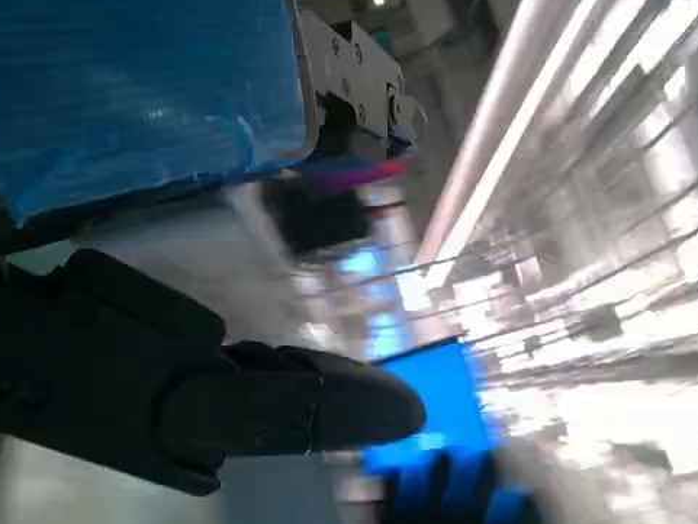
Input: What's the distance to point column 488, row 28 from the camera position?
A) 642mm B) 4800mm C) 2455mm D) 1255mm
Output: B
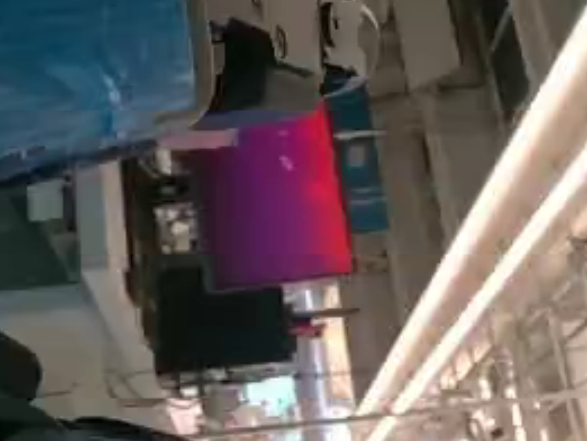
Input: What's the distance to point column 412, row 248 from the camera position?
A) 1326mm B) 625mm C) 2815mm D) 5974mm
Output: D
